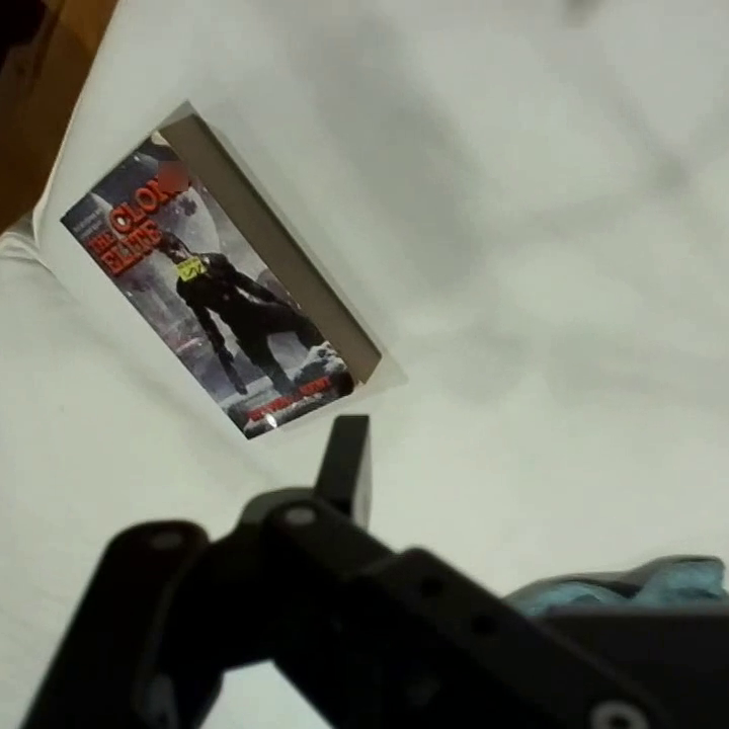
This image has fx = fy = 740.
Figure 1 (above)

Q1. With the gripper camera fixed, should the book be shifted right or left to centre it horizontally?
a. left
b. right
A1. b

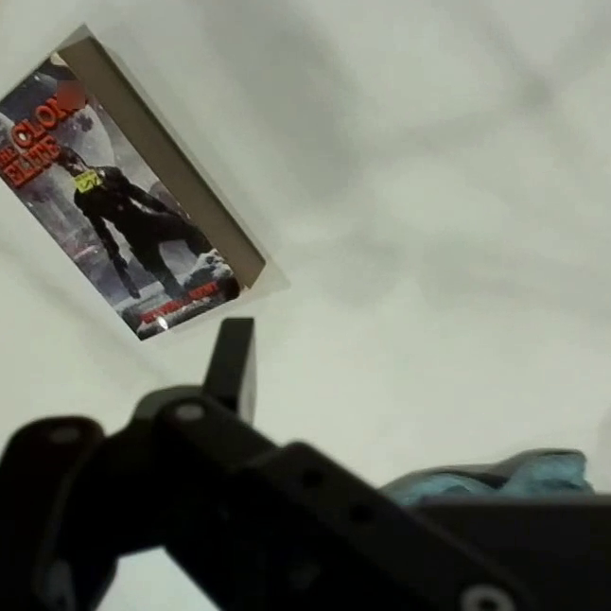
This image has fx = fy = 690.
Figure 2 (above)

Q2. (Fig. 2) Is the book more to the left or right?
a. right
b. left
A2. b

